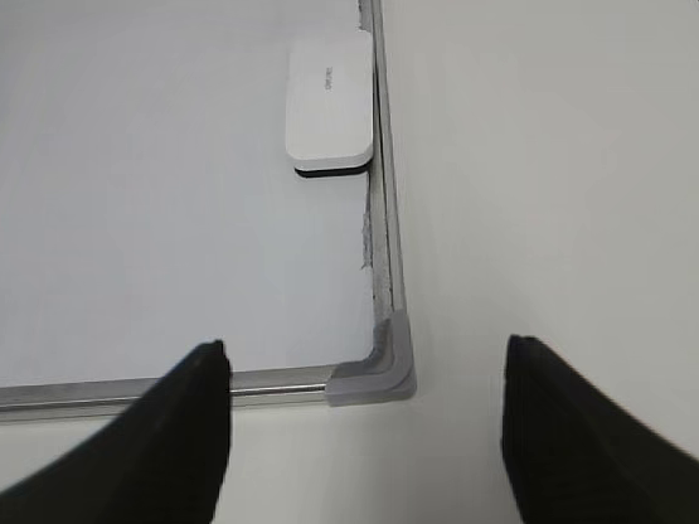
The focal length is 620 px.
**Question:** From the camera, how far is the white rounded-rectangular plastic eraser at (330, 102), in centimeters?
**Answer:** about 43.4 cm

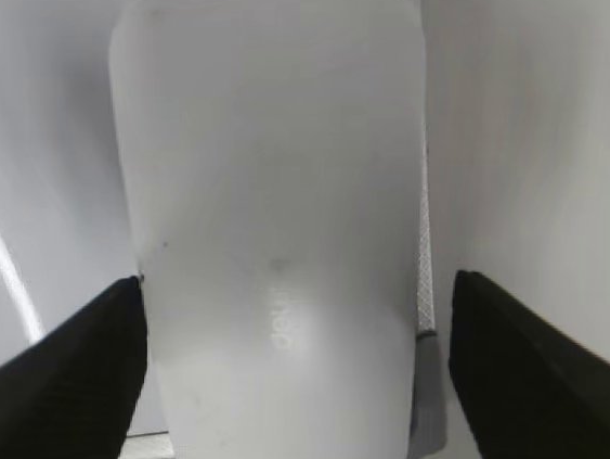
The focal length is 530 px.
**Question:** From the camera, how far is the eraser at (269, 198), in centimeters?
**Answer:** about 11.3 cm

